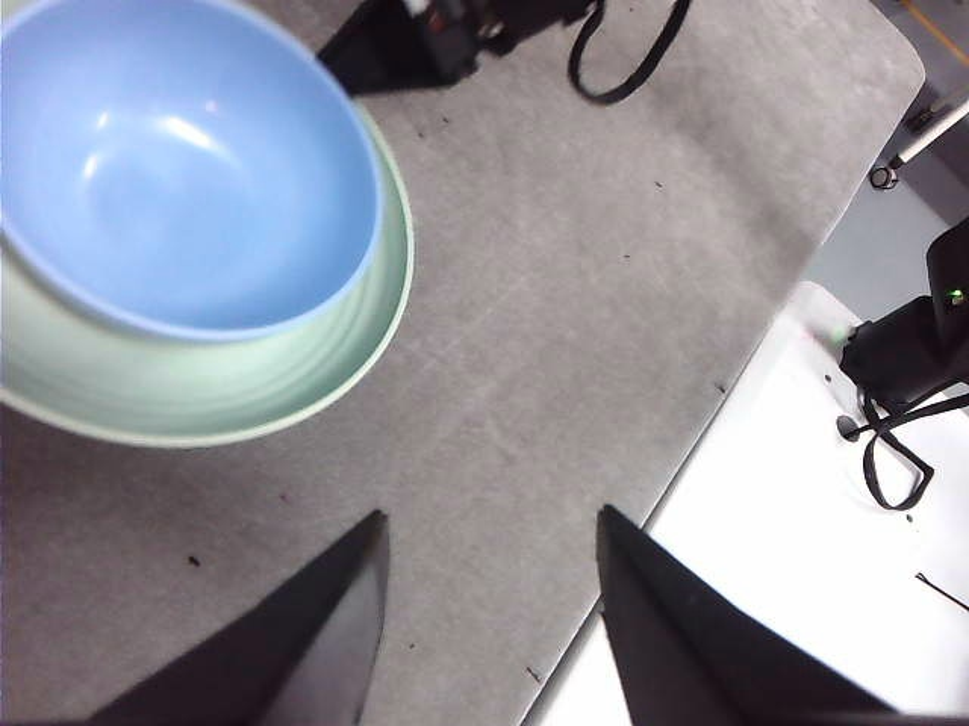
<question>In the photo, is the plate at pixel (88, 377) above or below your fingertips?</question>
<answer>above</answer>
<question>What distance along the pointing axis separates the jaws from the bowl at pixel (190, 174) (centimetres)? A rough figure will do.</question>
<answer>20</answer>
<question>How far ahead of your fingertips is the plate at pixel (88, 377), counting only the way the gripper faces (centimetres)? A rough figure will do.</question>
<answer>13</answer>
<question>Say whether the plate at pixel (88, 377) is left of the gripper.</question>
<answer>yes</answer>
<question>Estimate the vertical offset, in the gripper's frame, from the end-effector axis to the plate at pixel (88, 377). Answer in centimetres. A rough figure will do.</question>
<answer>down 2</answer>
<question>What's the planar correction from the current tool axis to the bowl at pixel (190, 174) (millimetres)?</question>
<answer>left 132, up 43</answer>
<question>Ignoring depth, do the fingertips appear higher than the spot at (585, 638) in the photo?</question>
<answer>yes</answer>
